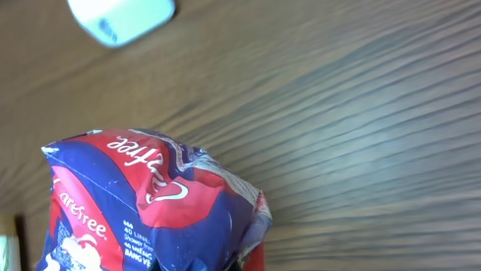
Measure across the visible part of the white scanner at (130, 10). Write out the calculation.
Physical size: about 9.9 cm
Edges: (72, 10), (174, 10)
Apparent size = 174 - 72 = 102 px
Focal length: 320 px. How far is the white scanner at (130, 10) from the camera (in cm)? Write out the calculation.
Depth = focal length * physical size / apparent size = 320 * 9.9 / 102 = 31.1 cm
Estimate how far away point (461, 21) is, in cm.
21.7
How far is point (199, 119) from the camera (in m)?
0.291
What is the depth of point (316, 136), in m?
0.245
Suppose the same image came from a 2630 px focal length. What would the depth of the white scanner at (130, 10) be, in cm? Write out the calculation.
Depth = focal length * physical size / apparent size = 2630 * 9.9 / 102 = 255.3 cm
